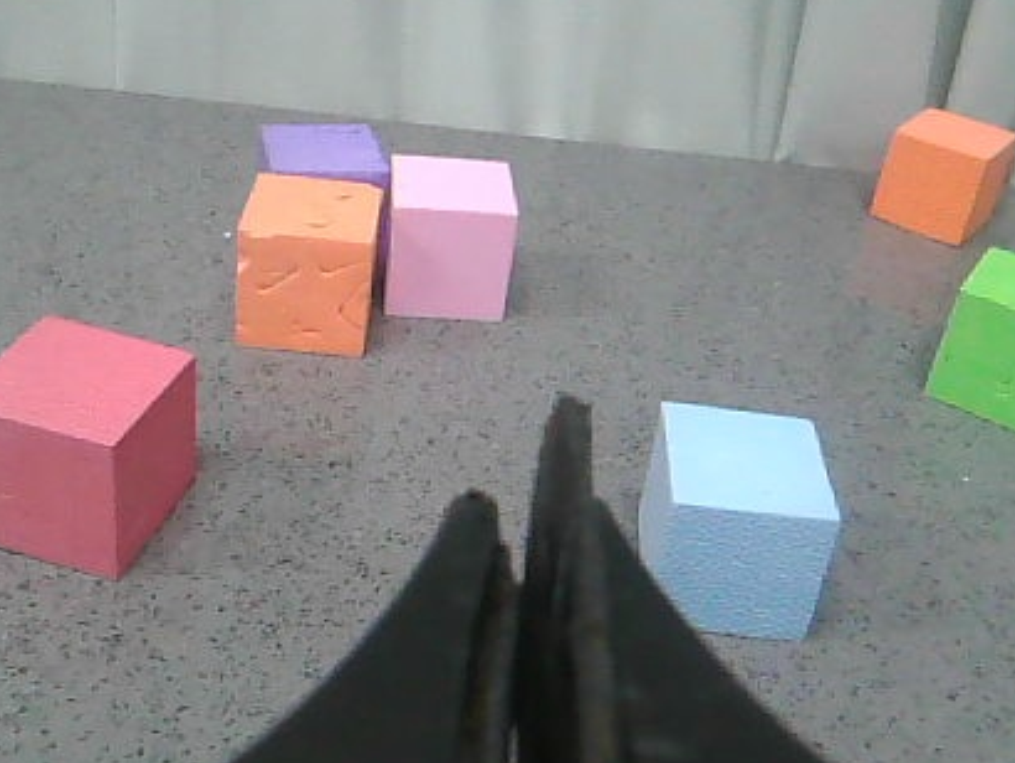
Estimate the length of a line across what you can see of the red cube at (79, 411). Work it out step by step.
True span ≈ 8.3 cm
Opposite edges: (41, 557), (101, 330)
Span in the image = √((101 − 41)² + (557 − 330)²) = 235 px
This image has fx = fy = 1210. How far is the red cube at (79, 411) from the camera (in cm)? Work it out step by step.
Depth = focal length × true span / span in the image = 1210 × 8.3 / 235 = 42.7 cm
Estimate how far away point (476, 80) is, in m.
0.807
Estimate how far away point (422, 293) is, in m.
0.600
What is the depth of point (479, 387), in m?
0.562
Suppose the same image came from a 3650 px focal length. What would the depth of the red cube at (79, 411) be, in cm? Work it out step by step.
Depth = focal length × true span / span in the image = 3650 × 8.3 / 235 = 128.9 cm
